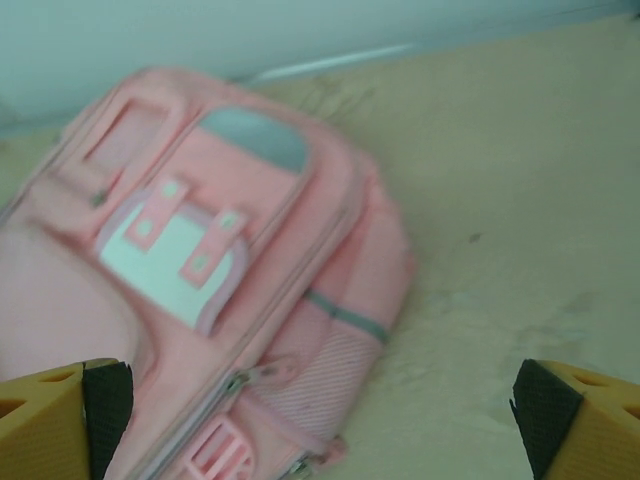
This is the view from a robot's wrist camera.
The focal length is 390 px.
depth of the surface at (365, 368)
Roughly 26.0 cm.

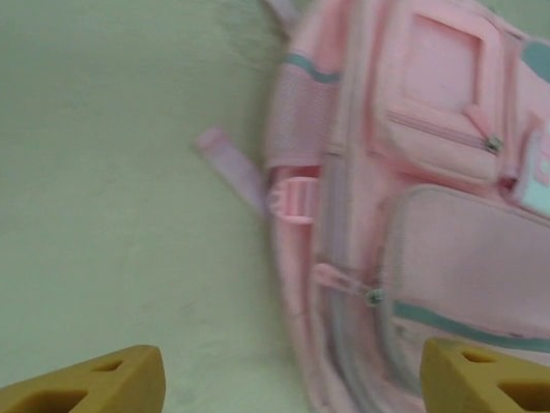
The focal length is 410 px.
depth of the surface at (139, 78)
Roughly 31.5 cm.

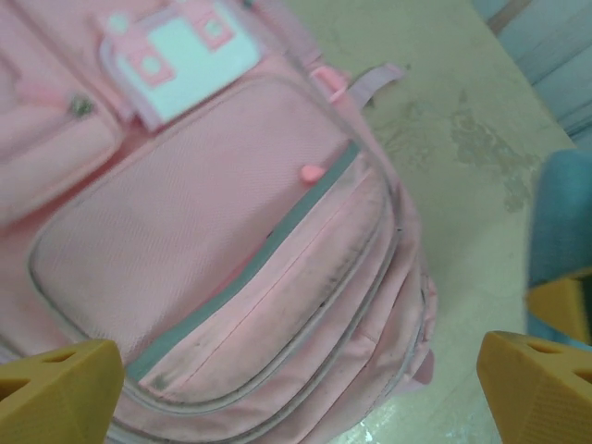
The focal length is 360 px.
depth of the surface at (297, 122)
Roughly 25.7 cm.

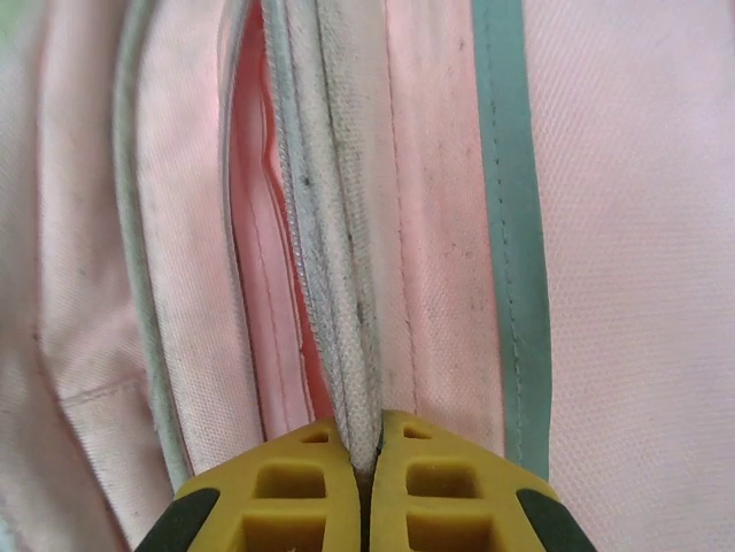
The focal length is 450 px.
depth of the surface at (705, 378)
Roughly 13.0 cm.

